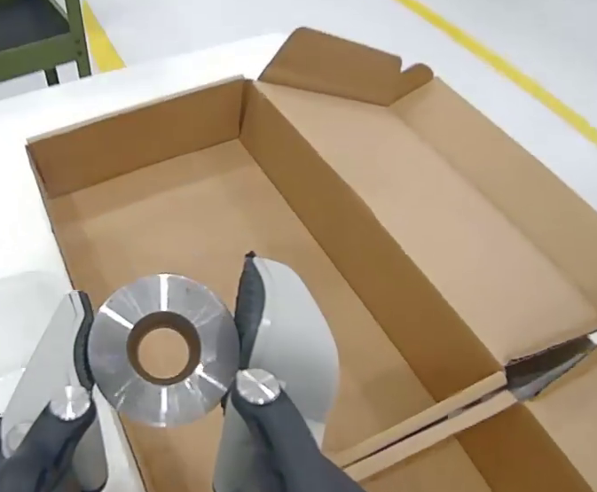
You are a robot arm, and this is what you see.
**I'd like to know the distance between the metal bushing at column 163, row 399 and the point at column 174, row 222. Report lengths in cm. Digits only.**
29.0

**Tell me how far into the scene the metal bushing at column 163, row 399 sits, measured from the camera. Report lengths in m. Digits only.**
0.099

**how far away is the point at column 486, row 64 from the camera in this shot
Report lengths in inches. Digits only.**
75.4

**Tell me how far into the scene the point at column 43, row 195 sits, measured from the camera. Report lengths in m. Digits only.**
0.291

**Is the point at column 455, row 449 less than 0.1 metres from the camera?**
no

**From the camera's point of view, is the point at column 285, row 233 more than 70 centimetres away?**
no

